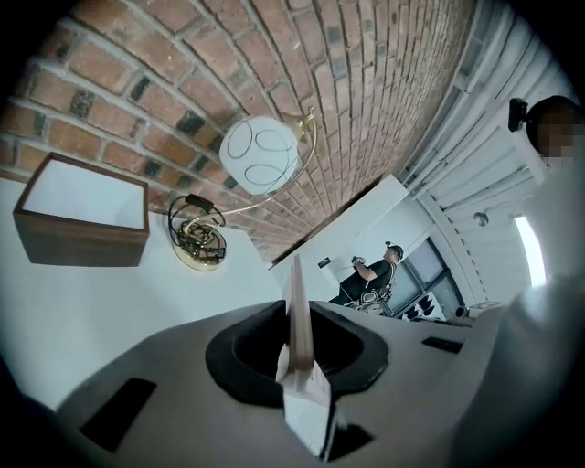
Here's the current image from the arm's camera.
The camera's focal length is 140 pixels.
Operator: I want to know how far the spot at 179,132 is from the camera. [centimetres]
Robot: 17.8
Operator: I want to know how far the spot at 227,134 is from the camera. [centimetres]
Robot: 17.1
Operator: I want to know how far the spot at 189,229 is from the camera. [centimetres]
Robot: 28.6
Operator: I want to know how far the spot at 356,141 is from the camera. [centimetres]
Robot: 52.1
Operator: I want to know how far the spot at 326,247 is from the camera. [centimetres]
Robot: 130.3
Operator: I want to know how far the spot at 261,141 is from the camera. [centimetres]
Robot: 16.5
